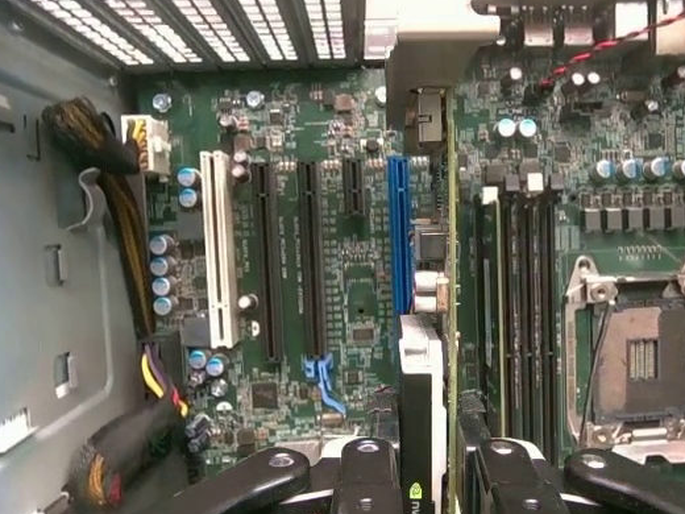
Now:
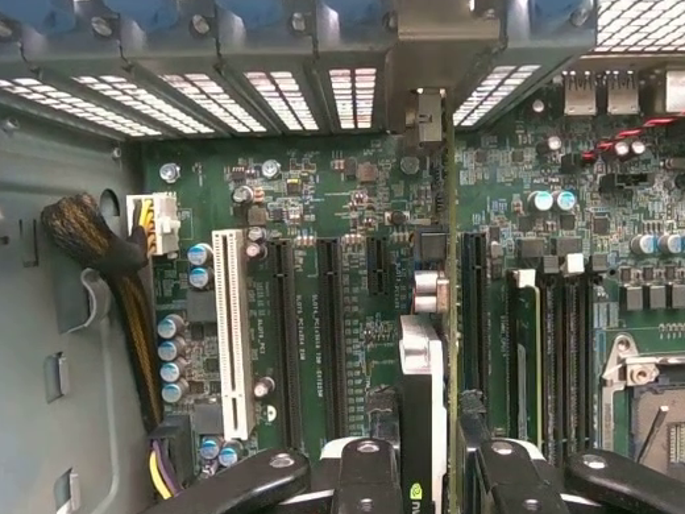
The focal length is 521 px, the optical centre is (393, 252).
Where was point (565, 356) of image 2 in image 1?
[530, 275]
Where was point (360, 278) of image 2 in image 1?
[337, 201]
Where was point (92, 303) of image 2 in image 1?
[89, 204]
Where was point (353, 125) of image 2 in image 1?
[329, 55]
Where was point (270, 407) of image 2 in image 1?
[254, 323]
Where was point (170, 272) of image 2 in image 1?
[162, 195]
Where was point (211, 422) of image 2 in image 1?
[199, 335]
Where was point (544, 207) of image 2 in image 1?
[507, 133]
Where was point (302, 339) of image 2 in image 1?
[284, 258]
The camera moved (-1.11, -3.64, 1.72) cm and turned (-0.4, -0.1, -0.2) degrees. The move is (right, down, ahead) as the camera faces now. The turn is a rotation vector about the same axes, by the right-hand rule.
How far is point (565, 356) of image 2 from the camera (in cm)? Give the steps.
In image 1: (530, 275)
Lens distortion: small
With the camera's turn undone = (530, 275) rotated by (0.4, 0.1, 0.2) degrees = (531, 272)
Disparity in y = 272 − 356 = -84 px
Pixels from centre = 272 − 252 = 20 px
Depth = (focal length × move down − pixels from centre × move ahead) ÷ disparity = (521 × (-3.64) − 20 × 1.72) ÷ (-84) = (-1896.44 − 34.4) ÷ (-84) = -1930.84 ÷ (-84) = 23.0 cm
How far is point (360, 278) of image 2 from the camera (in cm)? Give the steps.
In image 1: (337, 201)
Lens distortion: small
With the camera's turn undone = (337, 201) rotated by (0.4, 0.1, 0.2) degrees = (338, 197)
Disparity in y = 197 − 278 = -81 px
Pixels from centre = 197 − 252 = -55 px
Depth = (focal length × move down − pixels from centre × move ahead) ÷ disparity = (521 × (-3.64) − (-55) × 1.72) ÷ (-81) = (-1896.44 − (-94.6)) ÷ (-81) = -1801.84 ÷ (-81) = 22.2 cm
